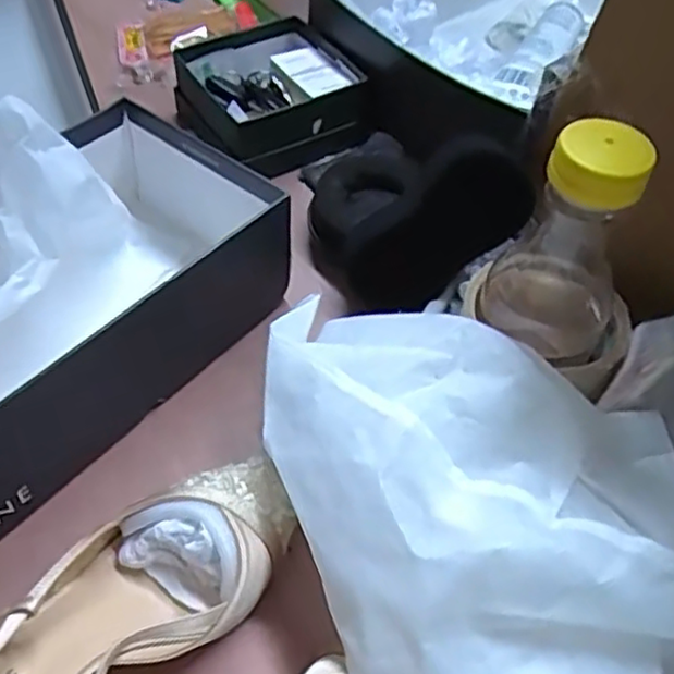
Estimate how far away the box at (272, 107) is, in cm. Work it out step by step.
Edge pixels: (179, 124), (362, 72)
Physical size ≈ 15.9 cm
Size in the image = √((362 − 179)² + (124 − 72)²) = 190 px
Focal length ≈ 760 px
Depth = focal length × physical size ÷ size in the image = 760 × 15.9 ÷ 190 = 63.6 cm
